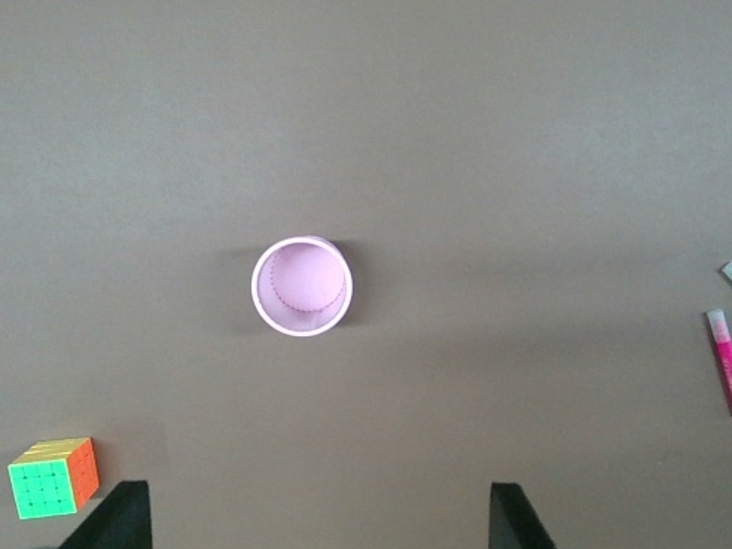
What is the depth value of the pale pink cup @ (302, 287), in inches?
23.9 inches
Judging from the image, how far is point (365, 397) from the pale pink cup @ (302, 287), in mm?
140 millimeters
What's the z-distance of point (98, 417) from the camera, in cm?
62.1 centimeters
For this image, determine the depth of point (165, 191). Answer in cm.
59.7 centimeters
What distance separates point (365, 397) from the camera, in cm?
62.9 centimeters
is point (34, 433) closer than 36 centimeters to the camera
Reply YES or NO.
NO
